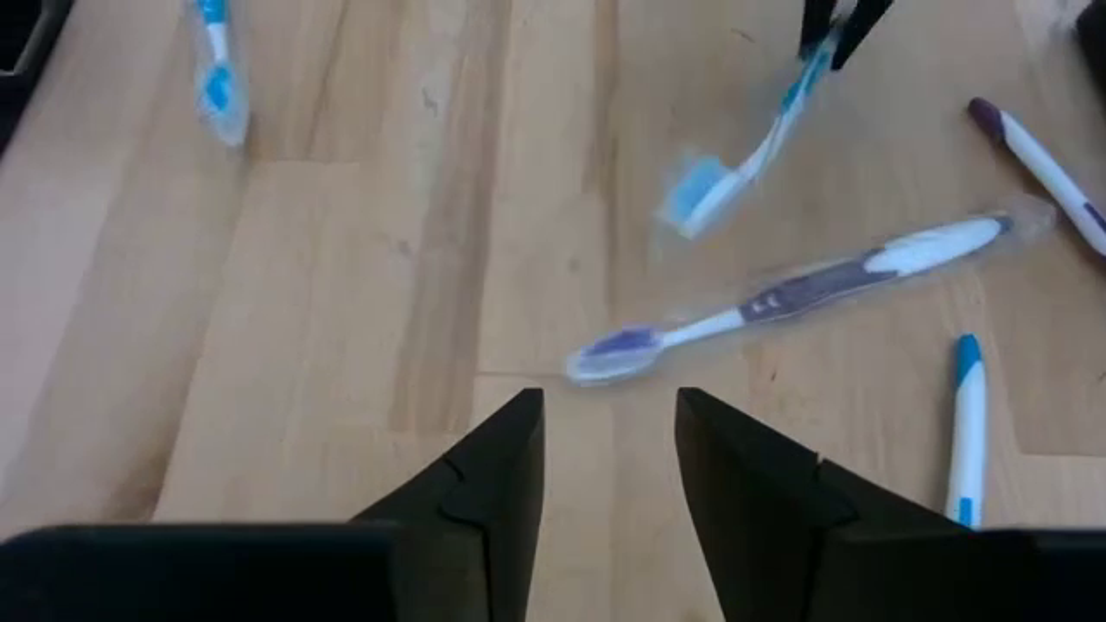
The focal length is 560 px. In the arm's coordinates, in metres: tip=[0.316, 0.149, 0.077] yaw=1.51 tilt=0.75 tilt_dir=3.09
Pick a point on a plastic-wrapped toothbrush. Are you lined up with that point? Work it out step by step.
Plastic-wrapped toothbrush: at (619, 356)
Where the gripper would land if it went straight down: (591, 463)
Error right in the image ~ 0.010 m
Error up in the image ~ 0.035 m
Image right, in the arm's axes = (cos(yaw), sin(yaw)) = (cos(1.51), sin(1.51)) = (0.061, 0.998)
Image up, in the arm's axes = (-sin(yaw), cos(yaw)) = (-0.998, 0.061)
Move = error right * image right + error up * image up = 0.010 * (0.061, 0.998) + 0.035 * (-0.998, 0.061) = (-0.034, 0.012) m
New position = tip + move = (0.316, 0.149) + (-0.034, 0.012) = (0.282, 0.161) m
Distance to move = sqrt((-0.034)**2 + 0.012**2) = 0.036 m
Lined up (within 0.02 m)? 0.036 >= 0.02, so no
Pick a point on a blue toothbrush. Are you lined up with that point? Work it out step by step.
Blue toothbrush: at (220, 94)
Where the gripper would land if it went straight down: (591, 463)
Error right in the image ~ -0.133 m
Error up in the image ~ 0.125 m
Image right, in the arm's axes = (cos(yaw), sin(yaw)) = (cos(1.51), sin(1.51)) = (0.061, 0.998)
Image up, in the arm's axes = (-sin(yaw), cos(yaw)) = (-0.998, 0.061)
Move = error right * image right + error up * image up = -0.133 * (0.061, 0.998) + 0.125 * (-0.998, 0.061) = (-0.133, -0.125) m
New position = tip + move = (0.316, 0.149) + (-0.133, -0.125) = (0.183, 0.024) m
Distance to move = sqrt((-0.133)**2 + (-0.125)**2) = 0.183 m
Lined up (within 0.02 m)? 0.183 >= 0.02, so no
